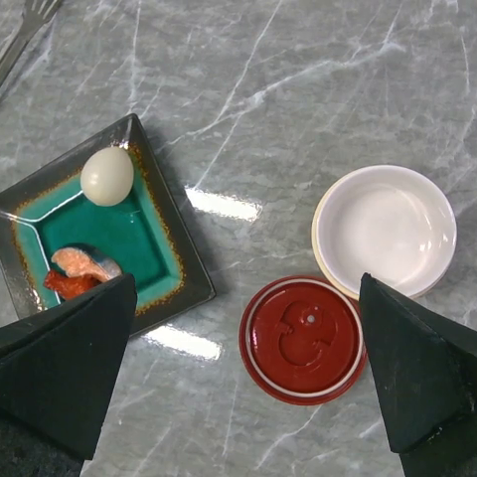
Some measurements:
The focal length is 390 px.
> how far ahead of the gripper tips is the teal square dish seen at column 43, row 214 along its axis
(1) 20.7 centimeters
(2) 13.4 centimeters
(3) 32.0 centimeters
(1)
> Is the teal square dish seen at column 43, row 214 positioned to the left or right of the gripper in this frame?
(1) left
(2) right
(1)
> What lateral offset do the fingertips have to make up to be aligned with the cream egg seen at column 108, row 171?
(1) 14.0 centimeters to the left
(2) 14.0 centimeters to the right
(1)
> The cream egg seen at column 108, row 171 — how far ahead of the fingertips along the approach axis?
(1) 20.4 centimeters
(2) 10.1 centimeters
(1)
> Compute the distance along the gripper's forward axis from the finger tips to the red lid seen at column 301, row 340.
(1) 8.0 centimeters
(2) 3.7 centimeters
(1)
> How far would my fingertips travel in a straight line to get to the white bowl seen at column 385, row 223?
(1) 23.6 centimeters
(2) 11.3 centimeters
(1)
